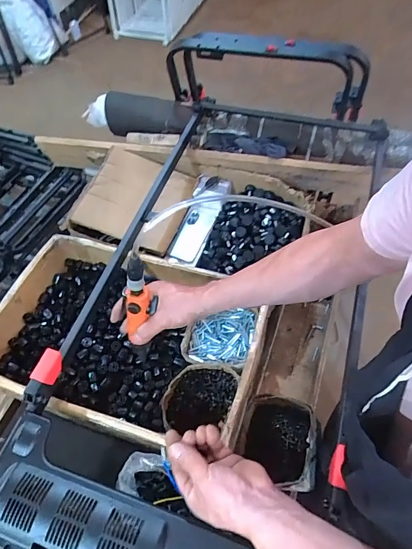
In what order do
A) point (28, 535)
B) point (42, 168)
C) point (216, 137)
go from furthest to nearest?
point (42, 168)
point (216, 137)
point (28, 535)

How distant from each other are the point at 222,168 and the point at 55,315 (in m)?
0.555

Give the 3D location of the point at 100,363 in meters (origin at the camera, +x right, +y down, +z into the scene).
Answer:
(-0.226, 0.190, 0.814)

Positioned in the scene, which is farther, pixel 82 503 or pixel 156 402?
pixel 156 402

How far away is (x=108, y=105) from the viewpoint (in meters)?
1.114

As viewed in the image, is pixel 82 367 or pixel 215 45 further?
pixel 215 45

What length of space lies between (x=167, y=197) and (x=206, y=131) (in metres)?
0.230

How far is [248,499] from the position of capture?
0.431 meters

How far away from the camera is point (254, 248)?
91.1 cm

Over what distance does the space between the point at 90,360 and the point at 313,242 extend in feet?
1.750

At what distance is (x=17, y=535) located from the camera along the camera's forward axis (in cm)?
50.0

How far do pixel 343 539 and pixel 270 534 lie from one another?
0.249 ft

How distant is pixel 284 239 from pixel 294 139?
0.950ft

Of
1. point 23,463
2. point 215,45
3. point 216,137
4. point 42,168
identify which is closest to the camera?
point 23,463

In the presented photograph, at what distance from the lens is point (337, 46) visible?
889 millimetres

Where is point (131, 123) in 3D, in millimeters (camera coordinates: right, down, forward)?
(-221, -452, 1135)

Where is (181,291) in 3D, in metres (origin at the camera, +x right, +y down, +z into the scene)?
(-0.038, 0.026, 0.595)

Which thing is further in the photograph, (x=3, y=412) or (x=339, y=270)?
(x=3, y=412)

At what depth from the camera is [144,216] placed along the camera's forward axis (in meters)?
0.844

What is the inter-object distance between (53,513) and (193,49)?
3.296 ft

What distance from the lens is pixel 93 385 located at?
2.583 ft

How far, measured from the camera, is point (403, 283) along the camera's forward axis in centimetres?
37.2

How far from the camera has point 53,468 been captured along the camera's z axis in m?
0.549
